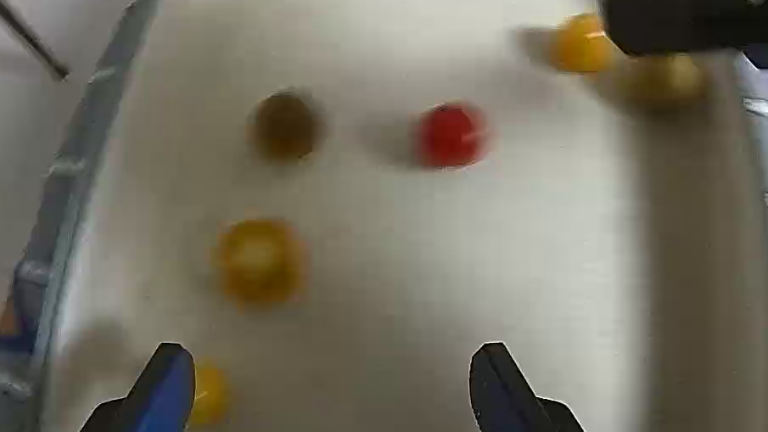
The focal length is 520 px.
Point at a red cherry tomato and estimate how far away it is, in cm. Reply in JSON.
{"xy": [451, 139], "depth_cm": 15.1}
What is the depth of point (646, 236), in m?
0.152
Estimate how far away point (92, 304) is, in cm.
14.7
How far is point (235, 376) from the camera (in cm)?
15.0
